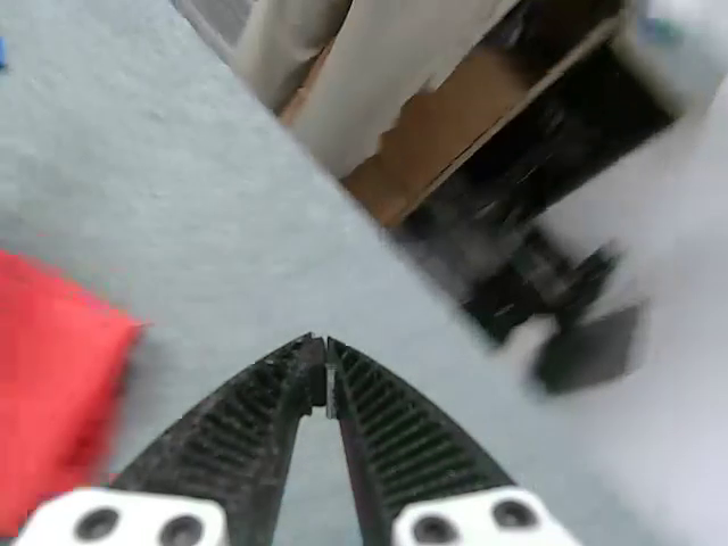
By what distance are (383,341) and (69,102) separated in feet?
1.063

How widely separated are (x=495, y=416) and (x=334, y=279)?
0.609 feet

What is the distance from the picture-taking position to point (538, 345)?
1.423 meters

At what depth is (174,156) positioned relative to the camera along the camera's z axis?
1.438 feet

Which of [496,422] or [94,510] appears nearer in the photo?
[94,510]

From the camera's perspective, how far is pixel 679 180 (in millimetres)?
1444

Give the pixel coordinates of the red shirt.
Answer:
(52, 387)

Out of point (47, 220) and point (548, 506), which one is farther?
point (548, 506)

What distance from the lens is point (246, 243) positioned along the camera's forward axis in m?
0.428

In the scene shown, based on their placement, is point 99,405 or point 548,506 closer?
point 99,405

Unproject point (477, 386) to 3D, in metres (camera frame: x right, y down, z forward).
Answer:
(0.107, 0.106, 0.461)

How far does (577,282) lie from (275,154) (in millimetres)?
1231

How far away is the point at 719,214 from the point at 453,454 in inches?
60.47

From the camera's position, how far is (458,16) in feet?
2.171

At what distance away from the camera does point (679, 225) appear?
145.2cm

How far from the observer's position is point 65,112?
1.365 feet

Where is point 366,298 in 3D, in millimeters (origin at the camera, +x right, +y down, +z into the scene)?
(8, 28, 453)

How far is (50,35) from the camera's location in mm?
442
